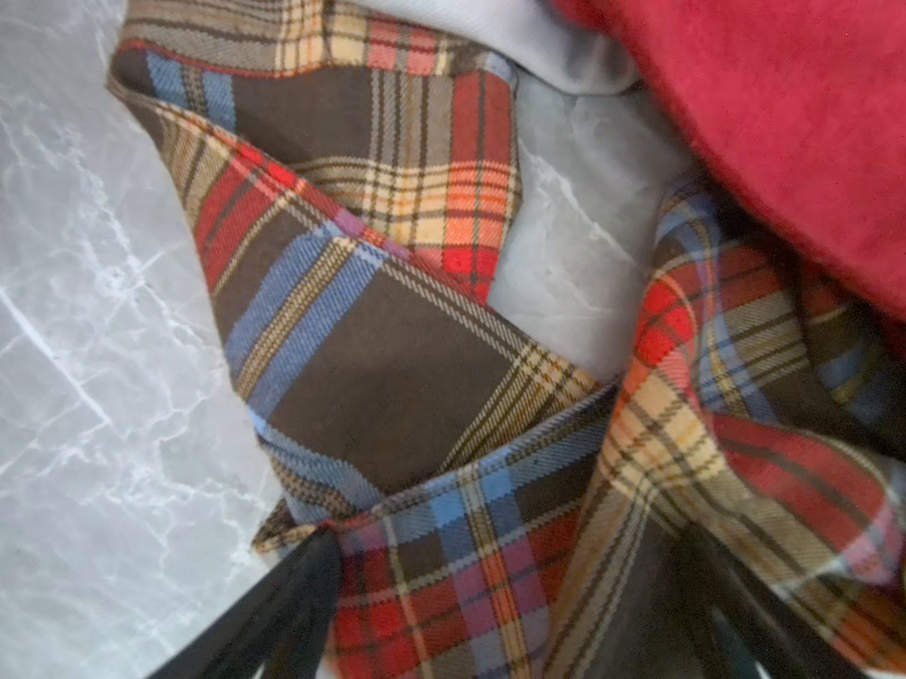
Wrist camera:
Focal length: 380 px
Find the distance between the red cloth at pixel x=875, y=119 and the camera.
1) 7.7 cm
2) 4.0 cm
1)
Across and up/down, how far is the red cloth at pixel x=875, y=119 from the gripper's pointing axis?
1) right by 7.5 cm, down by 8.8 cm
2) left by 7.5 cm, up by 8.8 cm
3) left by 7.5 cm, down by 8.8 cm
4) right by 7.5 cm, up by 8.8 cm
4)
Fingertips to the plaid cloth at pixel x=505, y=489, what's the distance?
1.2 cm
